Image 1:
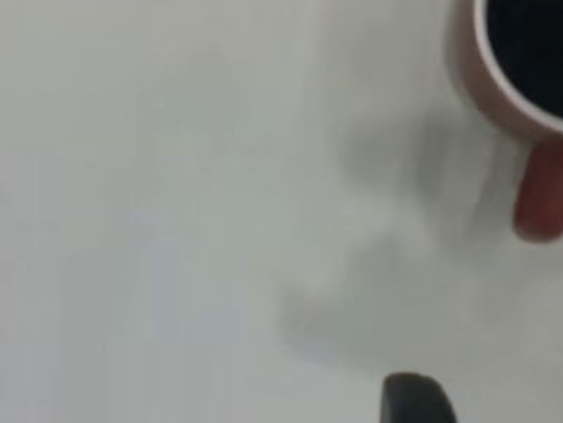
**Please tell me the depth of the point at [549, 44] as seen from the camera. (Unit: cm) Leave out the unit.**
31.7

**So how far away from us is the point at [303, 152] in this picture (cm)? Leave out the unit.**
40.5

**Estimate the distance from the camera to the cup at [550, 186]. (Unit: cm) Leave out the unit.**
32.1

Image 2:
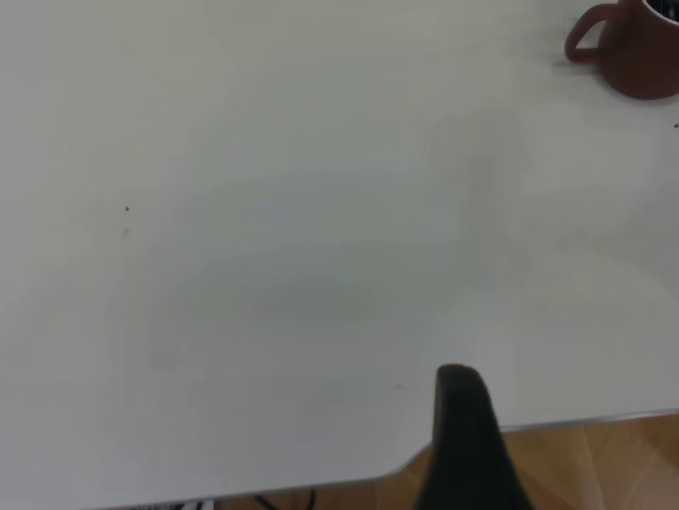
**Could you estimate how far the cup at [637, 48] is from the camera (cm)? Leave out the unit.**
53.5

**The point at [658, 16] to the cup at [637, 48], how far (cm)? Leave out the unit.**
3.9

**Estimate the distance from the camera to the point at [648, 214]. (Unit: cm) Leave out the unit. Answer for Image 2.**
53.4

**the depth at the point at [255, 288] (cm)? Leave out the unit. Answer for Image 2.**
50.8

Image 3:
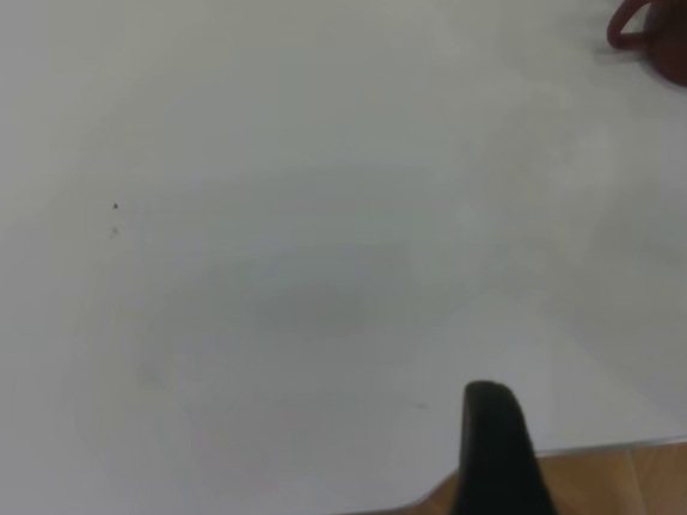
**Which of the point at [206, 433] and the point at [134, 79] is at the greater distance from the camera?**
point at [134, 79]

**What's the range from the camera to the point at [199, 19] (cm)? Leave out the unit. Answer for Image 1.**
41.4

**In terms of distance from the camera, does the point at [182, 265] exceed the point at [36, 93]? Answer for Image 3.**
No.

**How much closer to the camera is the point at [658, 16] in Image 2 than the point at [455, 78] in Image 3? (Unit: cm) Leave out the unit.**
9.7

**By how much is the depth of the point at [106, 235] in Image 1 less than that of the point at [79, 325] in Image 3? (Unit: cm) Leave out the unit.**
7.2

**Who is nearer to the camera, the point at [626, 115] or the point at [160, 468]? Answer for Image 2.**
point at [160, 468]

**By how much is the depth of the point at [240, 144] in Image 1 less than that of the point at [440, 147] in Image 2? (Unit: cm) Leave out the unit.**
15.5

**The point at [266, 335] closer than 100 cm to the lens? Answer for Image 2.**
Yes.

